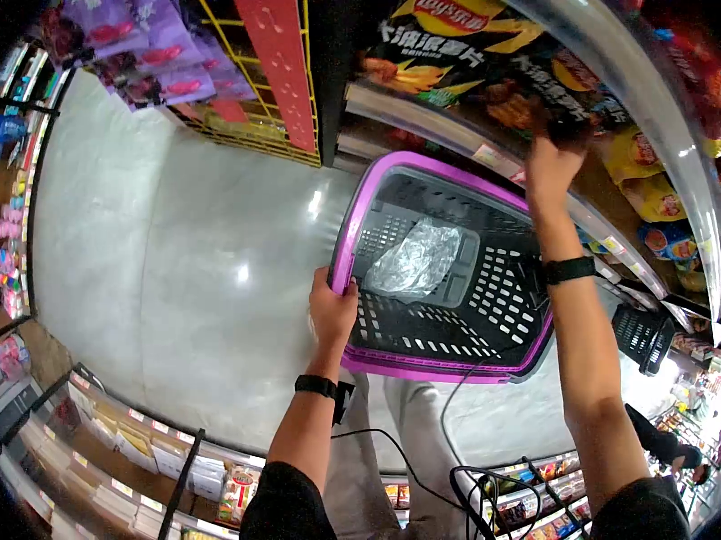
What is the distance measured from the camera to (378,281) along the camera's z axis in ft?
3.058

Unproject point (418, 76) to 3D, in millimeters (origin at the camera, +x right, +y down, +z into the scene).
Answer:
(59, -203, 233)

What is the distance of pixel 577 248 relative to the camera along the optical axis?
239 mm

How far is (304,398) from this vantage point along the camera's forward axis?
1.137ft

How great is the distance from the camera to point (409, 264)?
930 mm

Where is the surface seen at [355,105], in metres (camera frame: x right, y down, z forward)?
(-0.008, -0.218, 0.321)

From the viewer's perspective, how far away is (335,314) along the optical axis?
1.481 ft

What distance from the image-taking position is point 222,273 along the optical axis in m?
0.936

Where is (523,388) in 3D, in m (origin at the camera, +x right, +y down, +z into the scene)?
(0.897, 0.652, 1.229)

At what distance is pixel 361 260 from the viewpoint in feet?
3.011

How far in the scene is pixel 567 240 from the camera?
24.3 centimetres

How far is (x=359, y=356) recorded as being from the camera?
1.733 ft

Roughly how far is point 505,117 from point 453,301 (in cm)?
79.3
